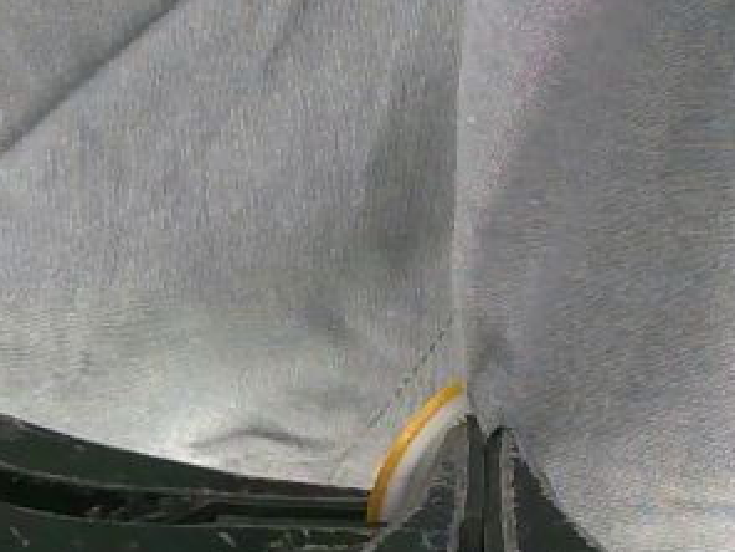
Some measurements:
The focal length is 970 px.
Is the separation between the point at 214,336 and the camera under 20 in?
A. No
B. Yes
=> B.
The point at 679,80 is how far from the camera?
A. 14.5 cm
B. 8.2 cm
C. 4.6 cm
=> A.
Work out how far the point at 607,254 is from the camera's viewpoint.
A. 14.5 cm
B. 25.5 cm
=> A.
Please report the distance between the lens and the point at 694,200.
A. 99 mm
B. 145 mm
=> B.
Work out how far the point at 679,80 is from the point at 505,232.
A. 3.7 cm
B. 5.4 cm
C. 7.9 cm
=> A.
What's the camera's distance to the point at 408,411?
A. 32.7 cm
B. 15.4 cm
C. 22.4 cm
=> C.
